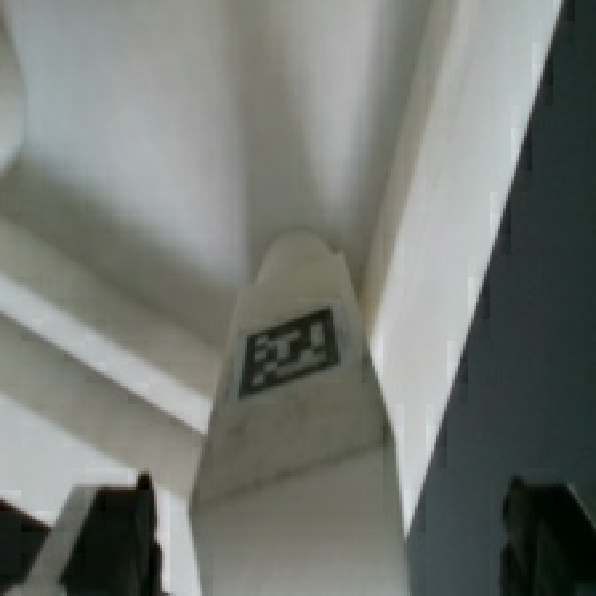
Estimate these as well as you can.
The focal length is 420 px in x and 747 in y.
> Let me know the depth of the point at (x=576, y=522).
Options: 2.4 centimetres | 7.5 centimetres | 4.2 centimetres
7.5 centimetres
> What's the depth to the point at (x=315, y=184)?
Options: 28.4 centimetres | 14.7 centimetres | 55.2 centimetres
14.7 centimetres
> Estimate the camera's range to the point at (x=155, y=131).
Options: 4.4 centimetres | 6.5 centimetres | 9.7 centimetres | 14.4 centimetres
14.4 centimetres
